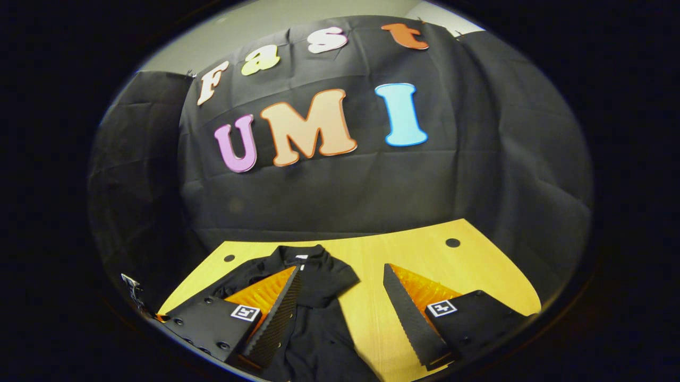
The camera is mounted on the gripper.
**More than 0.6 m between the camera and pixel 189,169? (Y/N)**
Y

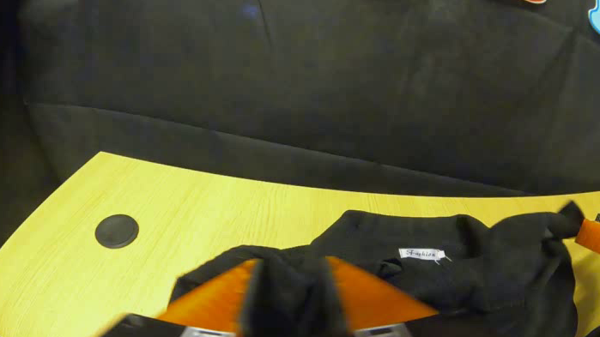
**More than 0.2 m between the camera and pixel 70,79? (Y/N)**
Y

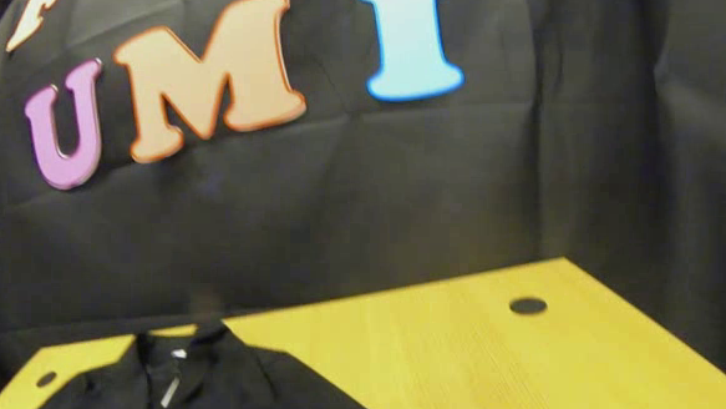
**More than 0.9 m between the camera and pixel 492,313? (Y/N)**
N

